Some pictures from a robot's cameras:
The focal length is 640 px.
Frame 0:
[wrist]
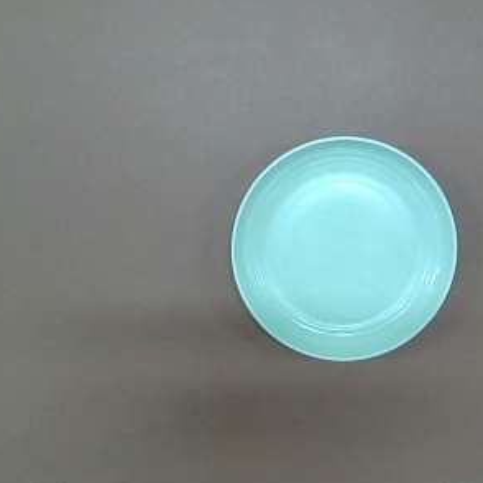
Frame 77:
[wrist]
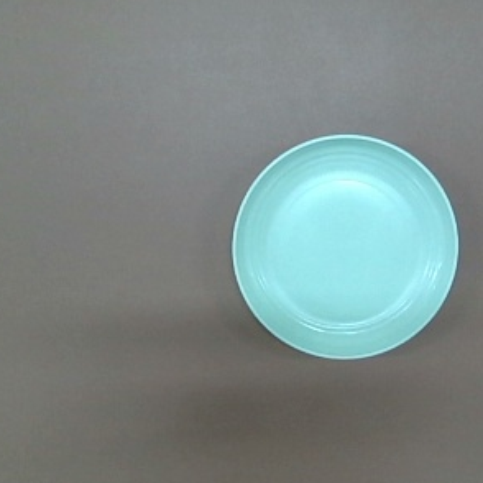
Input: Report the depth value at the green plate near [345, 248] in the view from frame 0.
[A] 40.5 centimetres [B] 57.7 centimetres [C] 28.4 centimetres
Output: B
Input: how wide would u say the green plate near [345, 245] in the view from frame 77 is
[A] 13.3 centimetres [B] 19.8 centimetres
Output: B
